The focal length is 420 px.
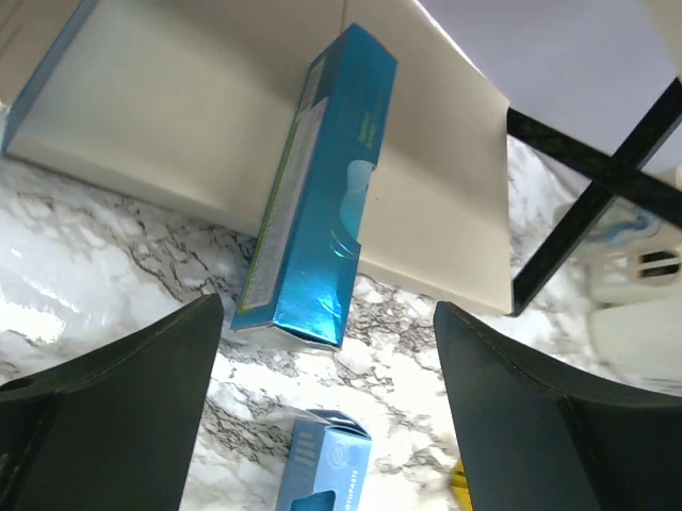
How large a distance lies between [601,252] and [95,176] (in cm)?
56.3

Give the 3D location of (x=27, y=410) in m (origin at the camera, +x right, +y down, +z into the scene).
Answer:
(-0.048, 0.023, 0.062)

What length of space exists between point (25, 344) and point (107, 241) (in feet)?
0.19

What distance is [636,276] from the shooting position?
1.728 ft

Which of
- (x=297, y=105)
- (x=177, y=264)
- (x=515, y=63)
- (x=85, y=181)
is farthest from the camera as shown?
(x=515, y=63)

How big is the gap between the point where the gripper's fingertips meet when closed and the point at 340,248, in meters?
0.06

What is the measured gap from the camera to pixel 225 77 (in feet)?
0.78

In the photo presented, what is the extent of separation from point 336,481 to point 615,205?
1.527 ft

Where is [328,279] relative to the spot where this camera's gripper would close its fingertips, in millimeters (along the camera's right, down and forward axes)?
(-1, -10, 47)

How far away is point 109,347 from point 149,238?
133 millimetres

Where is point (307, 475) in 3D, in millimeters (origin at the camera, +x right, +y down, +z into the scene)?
(-20, 117, 226)

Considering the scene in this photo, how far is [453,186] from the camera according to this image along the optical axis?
0.37 m

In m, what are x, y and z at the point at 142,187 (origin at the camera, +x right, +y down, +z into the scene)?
(-0.099, -0.036, 0.204)

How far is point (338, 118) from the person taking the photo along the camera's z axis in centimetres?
22.2

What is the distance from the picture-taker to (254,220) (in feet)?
0.77

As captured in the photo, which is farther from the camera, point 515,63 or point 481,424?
point 515,63

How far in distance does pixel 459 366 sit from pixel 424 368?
22.9cm

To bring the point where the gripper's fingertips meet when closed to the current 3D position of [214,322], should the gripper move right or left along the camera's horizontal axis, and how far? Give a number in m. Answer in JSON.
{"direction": "left", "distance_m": 0.039}

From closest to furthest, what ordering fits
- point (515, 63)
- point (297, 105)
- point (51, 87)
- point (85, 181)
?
point (51, 87), point (85, 181), point (297, 105), point (515, 63)

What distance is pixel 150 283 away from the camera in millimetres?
217

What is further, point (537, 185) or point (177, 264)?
point (537, 185)

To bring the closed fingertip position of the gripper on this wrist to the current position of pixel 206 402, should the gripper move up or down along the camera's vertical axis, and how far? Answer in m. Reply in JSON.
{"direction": "down", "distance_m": 0.058}

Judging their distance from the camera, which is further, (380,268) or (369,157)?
(380,268)

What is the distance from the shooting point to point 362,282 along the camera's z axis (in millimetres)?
314

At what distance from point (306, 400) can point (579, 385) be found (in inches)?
8.42

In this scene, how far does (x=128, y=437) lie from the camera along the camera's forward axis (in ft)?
0.29

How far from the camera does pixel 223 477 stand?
22.4 cm
